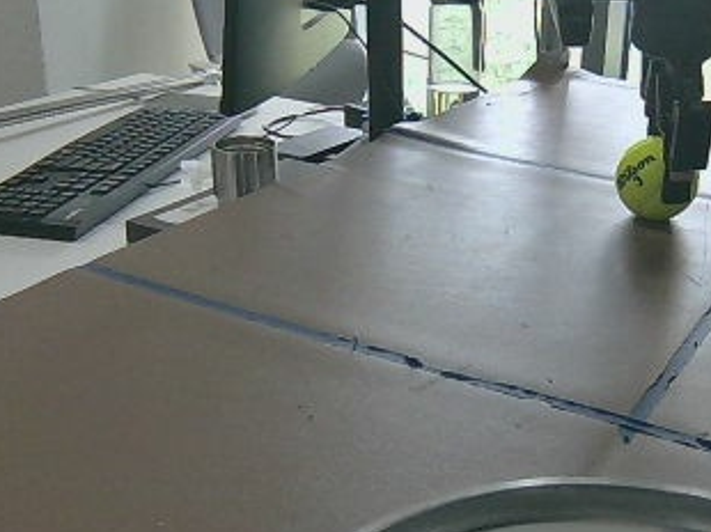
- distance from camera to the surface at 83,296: 71.7cm
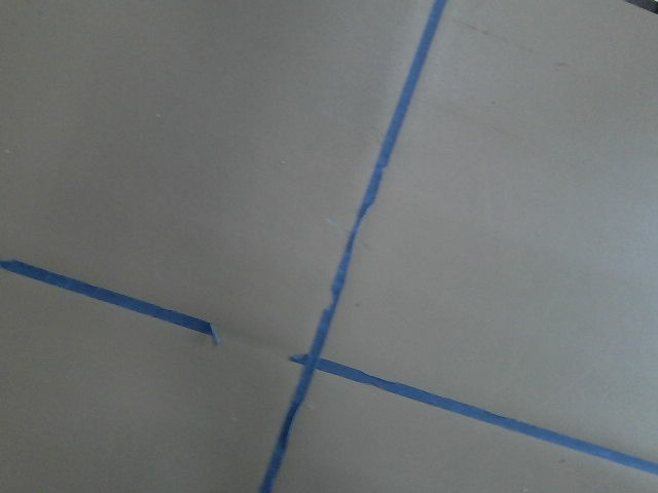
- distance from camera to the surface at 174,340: 39.4cm
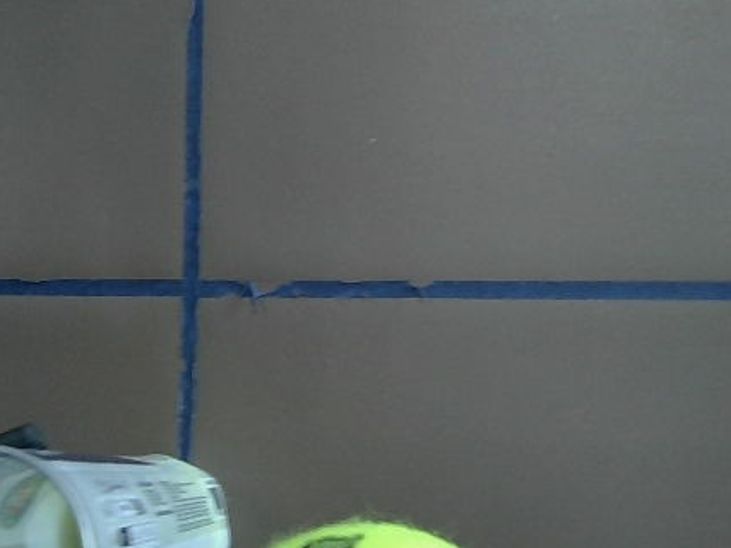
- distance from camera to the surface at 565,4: 46.1cm
